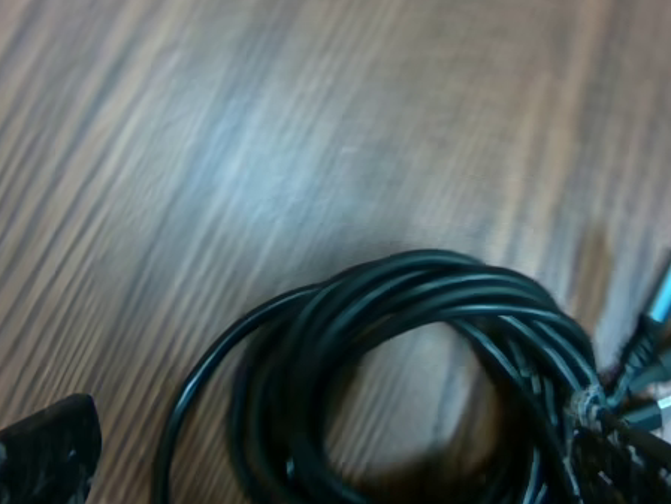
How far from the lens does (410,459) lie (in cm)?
15.2

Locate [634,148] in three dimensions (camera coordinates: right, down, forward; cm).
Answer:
(9.9, -3.4, 15.9)

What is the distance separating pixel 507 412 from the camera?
0.154 metres

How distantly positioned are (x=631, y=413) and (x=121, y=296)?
0.163 metres

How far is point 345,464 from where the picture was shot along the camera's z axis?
0.495 ft

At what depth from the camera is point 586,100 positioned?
0.158 m

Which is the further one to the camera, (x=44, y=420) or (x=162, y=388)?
(x=162, y=388)

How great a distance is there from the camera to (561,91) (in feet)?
0.519

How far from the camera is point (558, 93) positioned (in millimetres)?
158

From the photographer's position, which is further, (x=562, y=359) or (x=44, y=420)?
(x=562, y=359)

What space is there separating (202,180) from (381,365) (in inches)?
3.16

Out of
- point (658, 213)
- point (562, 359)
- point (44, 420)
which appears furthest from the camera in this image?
point (658, 213)

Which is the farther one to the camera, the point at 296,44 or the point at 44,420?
the point at 296,44

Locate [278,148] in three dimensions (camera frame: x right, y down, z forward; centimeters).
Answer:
(-1.8, -3.2, 15.3)

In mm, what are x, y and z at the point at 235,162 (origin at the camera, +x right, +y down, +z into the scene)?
(-31, -28, 152)

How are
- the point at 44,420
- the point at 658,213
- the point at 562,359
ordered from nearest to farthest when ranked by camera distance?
the point at 44,420 → the point at 562,359 → the point at 658,213

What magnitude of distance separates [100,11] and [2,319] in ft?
0.326

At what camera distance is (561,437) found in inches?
5.51

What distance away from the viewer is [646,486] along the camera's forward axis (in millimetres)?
73

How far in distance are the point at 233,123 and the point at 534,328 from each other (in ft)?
0.358

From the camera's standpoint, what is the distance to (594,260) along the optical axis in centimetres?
15.7

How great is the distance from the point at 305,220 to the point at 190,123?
47 millimetres

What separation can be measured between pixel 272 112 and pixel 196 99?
0.94 inches
